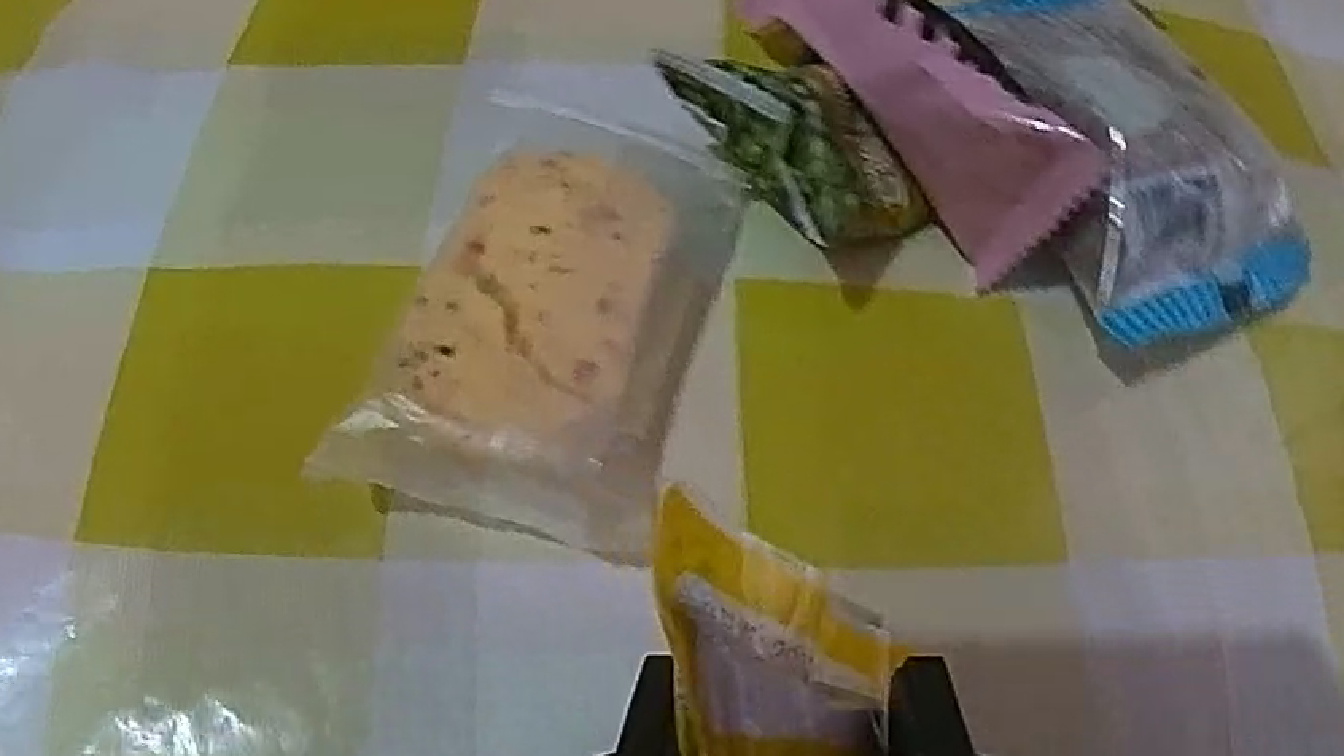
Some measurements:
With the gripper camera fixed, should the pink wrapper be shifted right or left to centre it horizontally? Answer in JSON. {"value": "left"}
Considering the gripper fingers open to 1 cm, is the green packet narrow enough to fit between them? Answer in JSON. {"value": false}
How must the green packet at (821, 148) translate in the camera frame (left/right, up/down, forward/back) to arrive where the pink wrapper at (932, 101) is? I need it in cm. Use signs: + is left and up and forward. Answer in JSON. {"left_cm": -1.9, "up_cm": 0.8, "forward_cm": -0.6}
